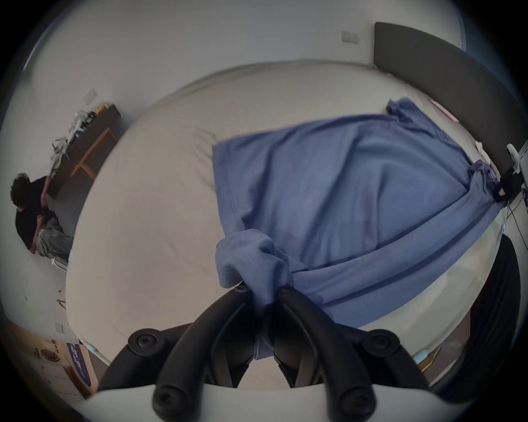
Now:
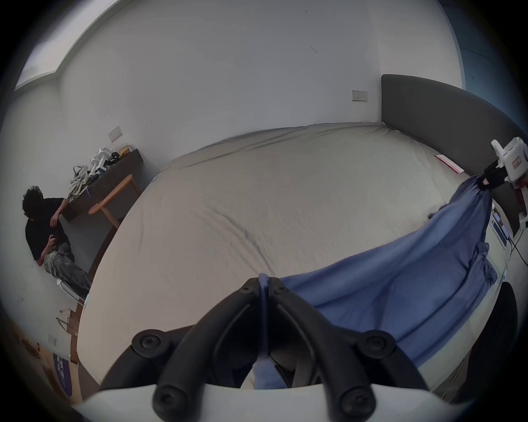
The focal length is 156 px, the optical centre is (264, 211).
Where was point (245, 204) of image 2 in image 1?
[217, 115]
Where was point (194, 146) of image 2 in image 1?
[171, 89]
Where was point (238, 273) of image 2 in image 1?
[203, 168]
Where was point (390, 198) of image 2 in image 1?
[377, 110]
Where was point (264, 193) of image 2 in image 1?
[239, 105]
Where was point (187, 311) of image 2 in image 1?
[147, 220]
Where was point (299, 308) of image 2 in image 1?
on the gripper
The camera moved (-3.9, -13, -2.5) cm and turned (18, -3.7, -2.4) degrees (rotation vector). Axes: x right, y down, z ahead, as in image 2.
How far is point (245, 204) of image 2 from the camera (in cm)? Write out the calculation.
In image 1: (217, 115)
Lens distortion: too large to triangulate
Estimated depth ≈ 49.1 cm
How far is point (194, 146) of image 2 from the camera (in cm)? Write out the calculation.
In image 1: (171, 89)
Lens distortion: too large to triangulate
Estimated depth ≈ 114.6 cm
